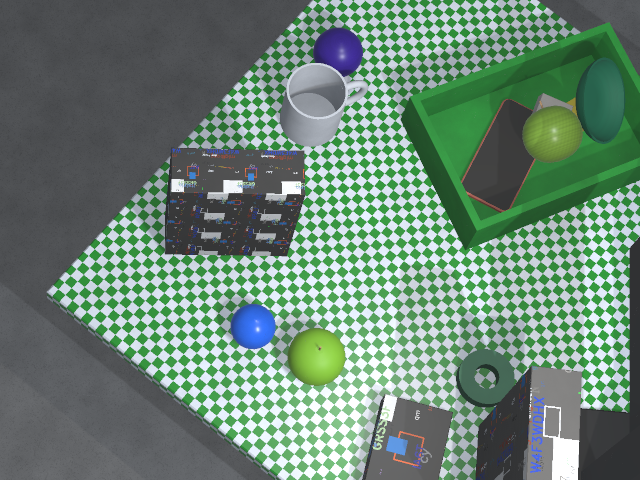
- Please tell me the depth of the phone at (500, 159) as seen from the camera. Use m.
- 2.24 m.
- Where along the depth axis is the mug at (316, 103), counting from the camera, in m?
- 2.25 m.
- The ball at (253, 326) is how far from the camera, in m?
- 2.08 m.
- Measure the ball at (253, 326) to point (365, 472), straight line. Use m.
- 0.23 m.
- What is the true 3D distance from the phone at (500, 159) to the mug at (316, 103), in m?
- 0.26 m.
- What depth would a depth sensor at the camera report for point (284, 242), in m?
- 2.12 m.
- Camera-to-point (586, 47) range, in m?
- 2.28 m.
